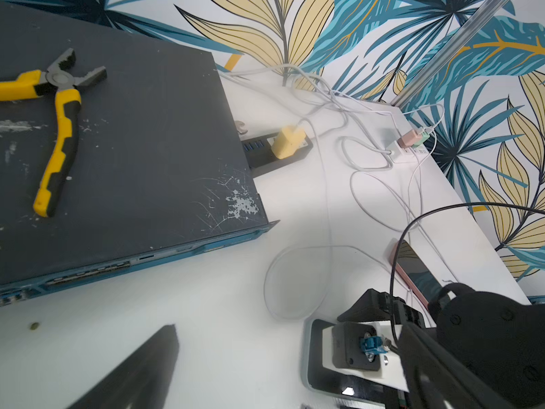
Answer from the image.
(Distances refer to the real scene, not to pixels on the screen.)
* **the spot at pixel (139, 44)–the spot at pixel (464, 279) distance:** 747 mm.
* **3D dist the spot at pixel (425, 179) to the spot at pixel (91, 305):** 767 mm.
* **estimated 3D distance, the spot at pixel (344, 232) to the spot at pixel (19, 218):** 396 mm.
* **depth at the spot at pixel (91, 305):** 226 mm.
* **the spot at pixel (425, 179) distance to camera:** 647 mm.
* **the spot at pixel (464, 279) distance from lens:** 503 mm.
